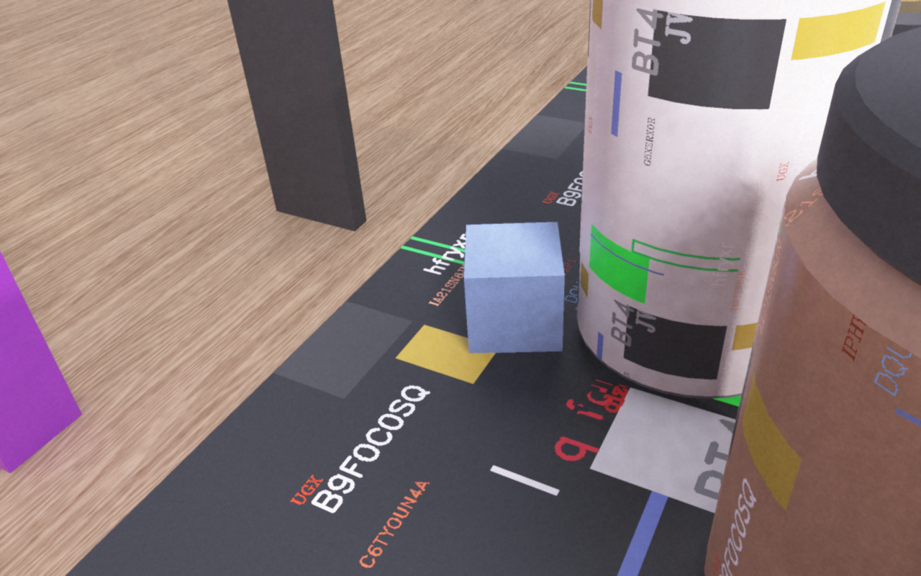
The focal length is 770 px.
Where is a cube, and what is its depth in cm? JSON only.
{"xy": [514, 287], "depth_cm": 21.7}
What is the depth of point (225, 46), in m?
3.035
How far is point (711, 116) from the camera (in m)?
0.159
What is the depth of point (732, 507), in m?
0.137
